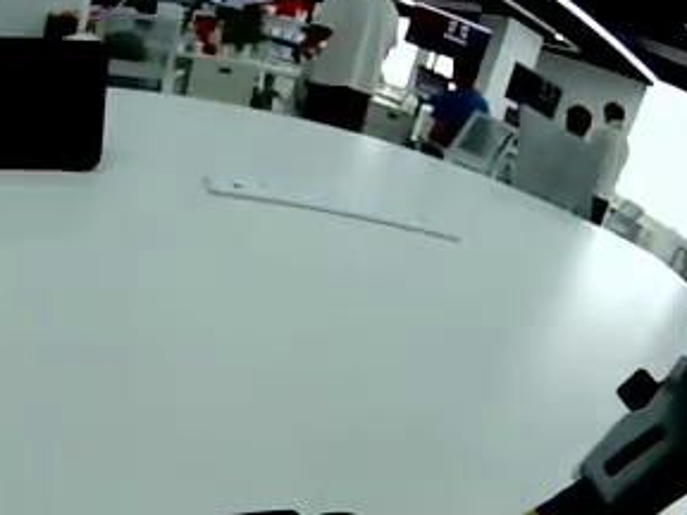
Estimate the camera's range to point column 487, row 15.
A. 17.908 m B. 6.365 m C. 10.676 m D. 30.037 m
B.
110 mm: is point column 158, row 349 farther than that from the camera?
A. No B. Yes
B.
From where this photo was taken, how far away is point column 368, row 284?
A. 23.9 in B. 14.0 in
B.
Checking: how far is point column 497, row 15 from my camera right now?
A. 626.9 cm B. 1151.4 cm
A.
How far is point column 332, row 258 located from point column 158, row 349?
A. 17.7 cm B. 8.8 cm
A.
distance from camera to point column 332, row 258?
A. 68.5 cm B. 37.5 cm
B.
